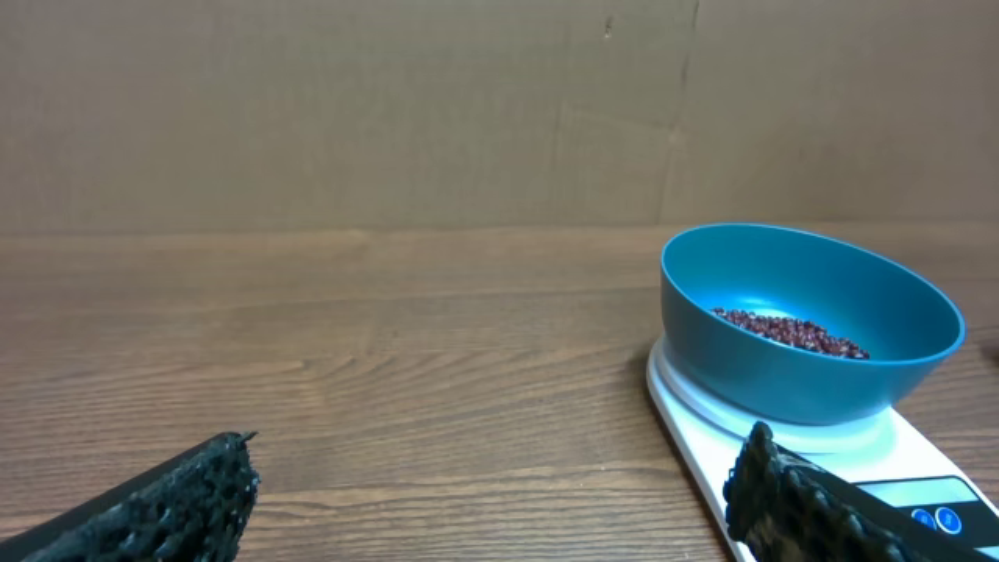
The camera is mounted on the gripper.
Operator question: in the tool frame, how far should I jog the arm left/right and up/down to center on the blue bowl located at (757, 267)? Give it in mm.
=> 198 millimeters to the right, 89 millimeters down
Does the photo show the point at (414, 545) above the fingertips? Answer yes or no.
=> no
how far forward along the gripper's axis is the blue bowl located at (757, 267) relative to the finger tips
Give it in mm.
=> ~286 millimeters
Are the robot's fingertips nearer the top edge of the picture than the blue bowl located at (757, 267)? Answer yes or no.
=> no
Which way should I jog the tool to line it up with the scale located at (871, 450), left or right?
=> right
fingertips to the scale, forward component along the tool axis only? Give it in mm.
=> ~154 millimeters
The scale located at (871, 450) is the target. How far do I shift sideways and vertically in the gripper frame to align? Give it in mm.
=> 221 millimeters to the right, 148 millimeters down
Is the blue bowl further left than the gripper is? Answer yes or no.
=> no
